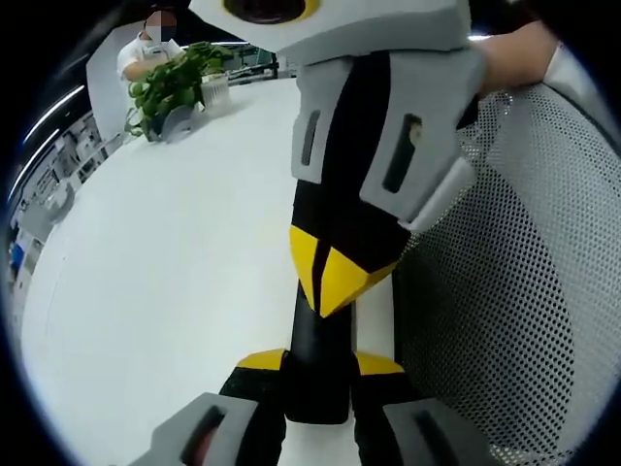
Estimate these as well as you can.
Relative to the camera, the large white table at (165, 252) sits at a depth of 17.1 cm.
From the lens, pixel (290, 183) is about 23.2 cm away.
Checking pixel (195, 349) against pixel (293, 117), the one with less depth is pixel (195, 349).
In this image, pixel (184, 151) is behind the black remote control at (318, 342) by roughly 20.4 cm.
The direct distance between the black remote control at (318, 342) and the large white table at (165, 252) works out to 18.0 cm.
In camera coordinates, pixel (410, 412) has a depth of 4.8 cm.
Going straight from pixel (195, 349) to pixel (293, 117) covers 46.6 cm.
